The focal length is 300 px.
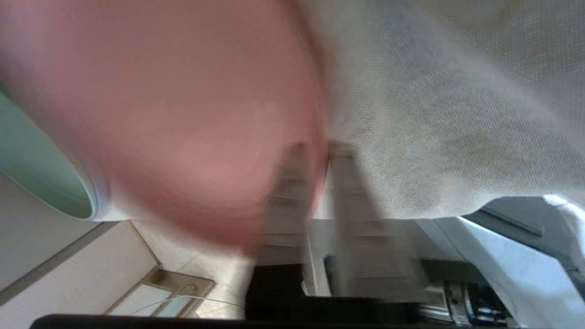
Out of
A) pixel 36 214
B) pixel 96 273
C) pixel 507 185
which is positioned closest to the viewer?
pixel 507 185

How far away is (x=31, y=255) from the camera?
41.0 centimetres

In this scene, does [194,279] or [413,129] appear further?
[194,279]

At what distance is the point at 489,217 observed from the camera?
1.245 ft

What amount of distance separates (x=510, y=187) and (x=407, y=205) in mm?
44

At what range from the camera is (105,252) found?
1518 millimetres

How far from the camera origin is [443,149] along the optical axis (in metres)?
0.127

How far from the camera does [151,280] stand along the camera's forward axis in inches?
65.52

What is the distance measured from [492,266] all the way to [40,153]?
575 millimetres

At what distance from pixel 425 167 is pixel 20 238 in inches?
20.57

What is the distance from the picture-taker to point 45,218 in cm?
42.5

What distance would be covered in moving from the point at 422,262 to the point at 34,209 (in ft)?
1.890

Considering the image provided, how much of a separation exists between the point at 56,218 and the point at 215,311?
1.264m

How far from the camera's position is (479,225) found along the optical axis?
1.227 feet

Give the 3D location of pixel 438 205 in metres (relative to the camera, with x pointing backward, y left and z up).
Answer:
(-0.145, -0.072, -0.020)

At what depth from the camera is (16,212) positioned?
0.403 m

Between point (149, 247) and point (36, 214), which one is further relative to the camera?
point (149, 247)

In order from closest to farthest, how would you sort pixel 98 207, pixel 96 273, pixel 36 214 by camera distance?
1. pixel 98 207
2. pixel 36 214
3. pixel 96 273

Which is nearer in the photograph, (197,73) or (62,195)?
(197,73)

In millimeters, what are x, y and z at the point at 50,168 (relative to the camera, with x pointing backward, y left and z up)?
(-337, 280, -4)

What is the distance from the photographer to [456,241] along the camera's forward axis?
0.400 metres

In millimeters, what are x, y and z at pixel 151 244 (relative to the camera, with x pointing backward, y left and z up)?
(-1645, 797, -441)
